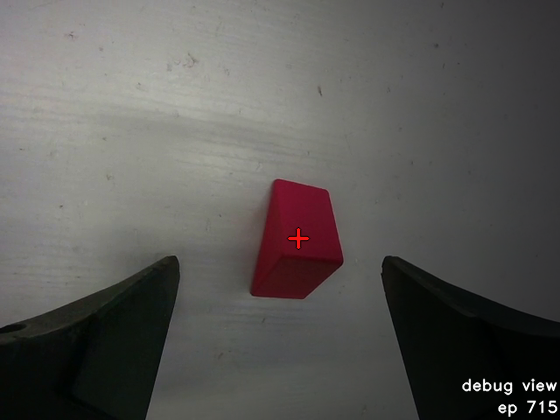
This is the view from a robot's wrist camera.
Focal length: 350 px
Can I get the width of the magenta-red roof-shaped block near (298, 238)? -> 3.6 cm
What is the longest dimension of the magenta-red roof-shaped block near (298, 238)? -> 5.6 cm
